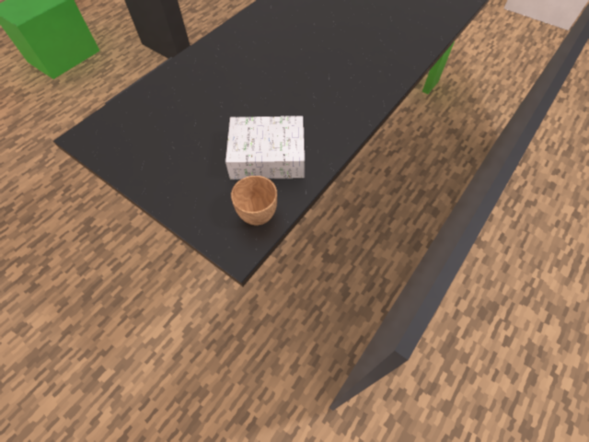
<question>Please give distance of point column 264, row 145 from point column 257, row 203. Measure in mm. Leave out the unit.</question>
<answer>154</answer>
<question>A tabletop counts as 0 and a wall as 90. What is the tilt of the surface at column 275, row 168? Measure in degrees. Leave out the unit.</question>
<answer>90</answer>
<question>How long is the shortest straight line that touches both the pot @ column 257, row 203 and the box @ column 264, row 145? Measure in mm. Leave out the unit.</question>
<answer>51</answer>
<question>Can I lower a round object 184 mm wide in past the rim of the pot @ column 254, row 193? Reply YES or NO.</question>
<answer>NO.</answer>
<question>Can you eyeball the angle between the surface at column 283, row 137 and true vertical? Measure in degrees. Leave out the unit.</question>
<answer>90</answer>
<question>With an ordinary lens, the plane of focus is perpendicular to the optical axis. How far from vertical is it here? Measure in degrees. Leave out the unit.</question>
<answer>59</answer>
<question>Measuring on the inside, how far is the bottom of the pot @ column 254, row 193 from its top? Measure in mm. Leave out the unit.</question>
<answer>74</answer>
